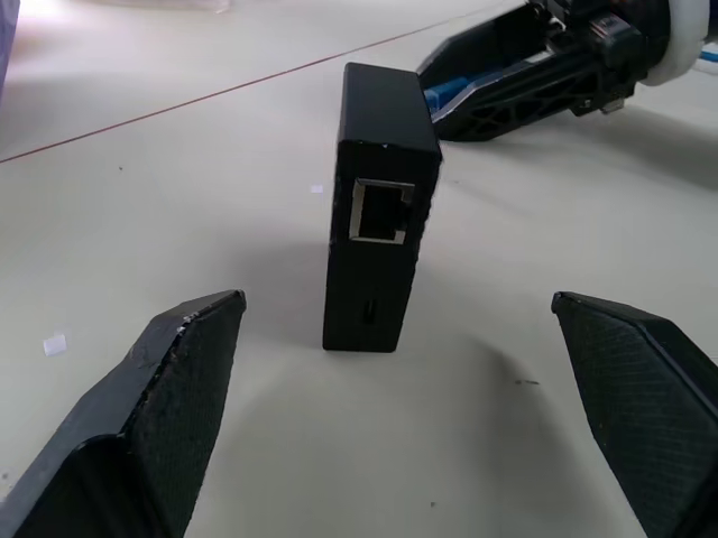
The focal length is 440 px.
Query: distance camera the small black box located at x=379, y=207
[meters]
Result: 0.089 m.
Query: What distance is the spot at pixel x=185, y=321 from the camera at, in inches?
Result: 2.9 in.
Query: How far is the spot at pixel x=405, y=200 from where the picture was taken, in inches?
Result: 3.5 in.
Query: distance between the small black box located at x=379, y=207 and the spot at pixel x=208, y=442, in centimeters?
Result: 5.4 cm.
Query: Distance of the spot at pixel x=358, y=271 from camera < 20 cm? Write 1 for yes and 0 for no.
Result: 1
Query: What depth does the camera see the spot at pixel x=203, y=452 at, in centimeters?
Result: 7.4 cm.
